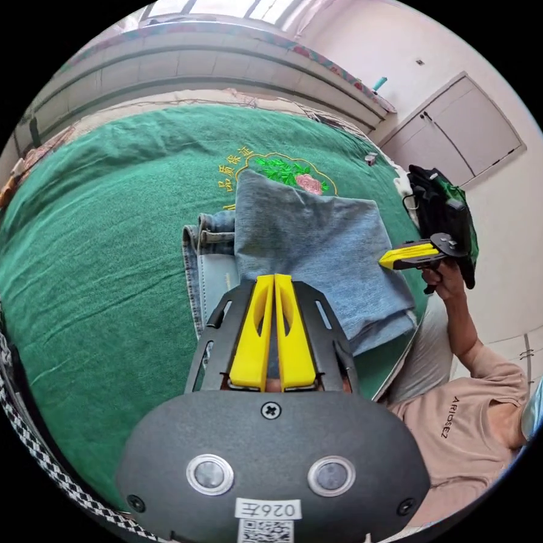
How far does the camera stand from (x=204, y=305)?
0.575 ft

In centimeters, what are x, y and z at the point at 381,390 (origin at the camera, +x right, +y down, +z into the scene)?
(23.0, 24.8, 25.9)

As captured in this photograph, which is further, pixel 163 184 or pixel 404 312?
pixel 404 312

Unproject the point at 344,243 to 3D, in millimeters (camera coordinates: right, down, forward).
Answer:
(128, -50, 284)

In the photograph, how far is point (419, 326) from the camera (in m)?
0.384

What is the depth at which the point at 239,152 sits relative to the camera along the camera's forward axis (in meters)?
0.318

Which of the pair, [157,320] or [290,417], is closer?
[290,417]

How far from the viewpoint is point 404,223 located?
1.743ft

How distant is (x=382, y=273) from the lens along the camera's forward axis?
29.8 centimetres

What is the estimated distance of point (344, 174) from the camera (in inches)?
17.11

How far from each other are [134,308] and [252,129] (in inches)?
18.21

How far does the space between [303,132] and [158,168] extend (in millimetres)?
442

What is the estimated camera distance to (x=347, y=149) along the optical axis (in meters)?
0.534

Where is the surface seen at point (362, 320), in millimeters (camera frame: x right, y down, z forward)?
(139, 73, 232)

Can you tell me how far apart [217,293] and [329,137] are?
0.652 metres

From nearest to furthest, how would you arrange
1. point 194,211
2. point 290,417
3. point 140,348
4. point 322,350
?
point 290,417 < point 322,350 < point 140,348 < point 194,211

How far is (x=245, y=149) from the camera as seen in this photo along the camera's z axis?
0.327 meters

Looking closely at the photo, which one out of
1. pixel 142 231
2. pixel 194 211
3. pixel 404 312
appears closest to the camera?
pixel 142 231

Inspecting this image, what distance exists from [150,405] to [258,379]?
0.196m

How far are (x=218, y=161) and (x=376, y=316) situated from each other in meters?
0.411

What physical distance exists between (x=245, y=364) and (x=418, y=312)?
563 mm

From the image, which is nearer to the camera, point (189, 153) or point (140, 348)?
point (140, 348)

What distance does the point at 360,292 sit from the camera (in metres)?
0.265
